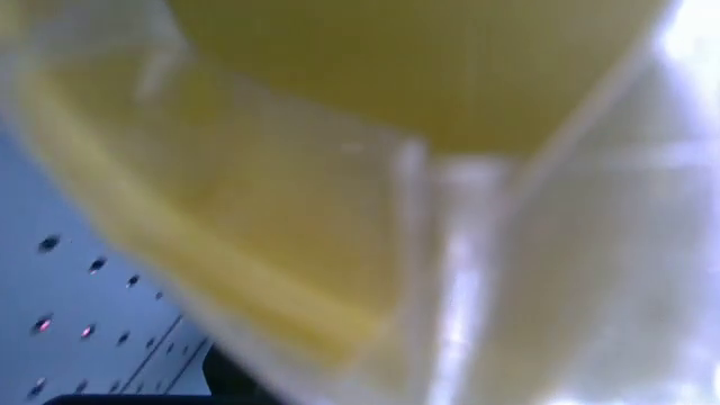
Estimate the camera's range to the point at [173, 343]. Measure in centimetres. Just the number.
22.1
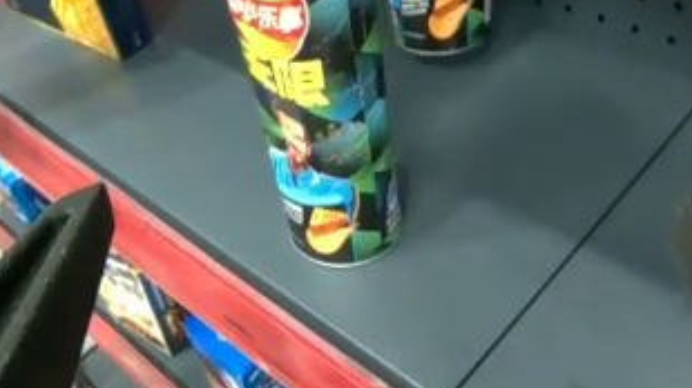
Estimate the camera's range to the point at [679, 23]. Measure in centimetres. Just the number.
47.7
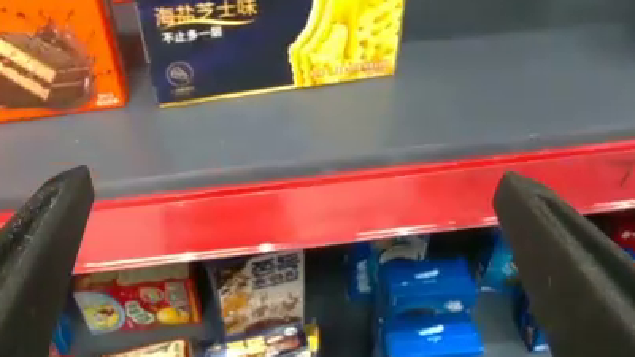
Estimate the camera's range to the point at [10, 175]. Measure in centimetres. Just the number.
28.1
